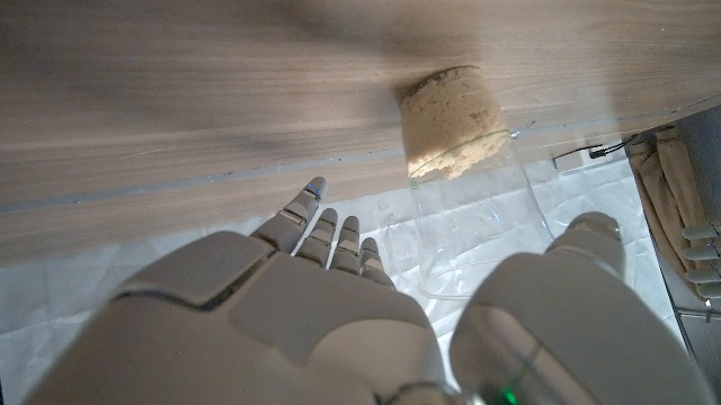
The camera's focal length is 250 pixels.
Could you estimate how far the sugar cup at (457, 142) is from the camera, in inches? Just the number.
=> 6
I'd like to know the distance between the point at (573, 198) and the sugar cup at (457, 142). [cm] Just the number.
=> 85
